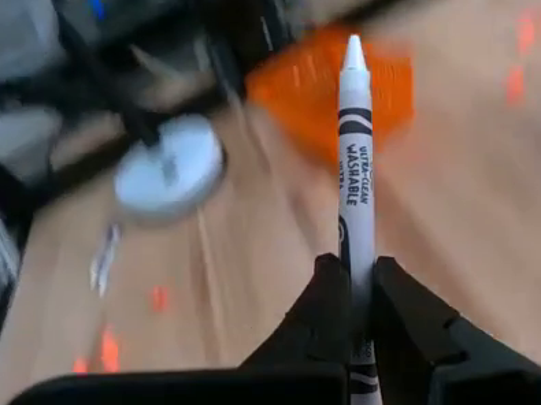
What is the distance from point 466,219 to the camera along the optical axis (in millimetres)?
303

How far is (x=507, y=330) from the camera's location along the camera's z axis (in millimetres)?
241

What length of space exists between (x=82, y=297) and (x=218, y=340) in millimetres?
182

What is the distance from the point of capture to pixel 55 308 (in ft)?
1.52

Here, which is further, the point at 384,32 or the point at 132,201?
the point at 384,32

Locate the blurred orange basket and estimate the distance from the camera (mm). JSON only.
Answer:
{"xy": [325, 86], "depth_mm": 501}

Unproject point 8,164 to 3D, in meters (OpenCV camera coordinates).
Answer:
(-0.325, -0.047, 0.599)

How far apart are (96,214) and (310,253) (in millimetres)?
314

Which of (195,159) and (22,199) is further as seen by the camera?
(22,199)

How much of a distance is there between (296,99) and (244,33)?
4.73 inches

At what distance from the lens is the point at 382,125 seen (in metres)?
0.40

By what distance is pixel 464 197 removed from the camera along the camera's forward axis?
0.32 meters

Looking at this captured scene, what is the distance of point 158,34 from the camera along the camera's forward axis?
92.4 cm

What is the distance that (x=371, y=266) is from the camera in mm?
96

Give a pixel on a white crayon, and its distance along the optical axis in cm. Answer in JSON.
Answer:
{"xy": [355, 136], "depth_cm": 10.1}

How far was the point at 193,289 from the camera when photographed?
38.9 centimetres

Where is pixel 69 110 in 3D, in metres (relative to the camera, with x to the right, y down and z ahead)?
(-0.235, -0.110, 0.556)

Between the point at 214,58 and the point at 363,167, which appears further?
the point at 214,58

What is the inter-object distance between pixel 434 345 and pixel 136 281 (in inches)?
15.84
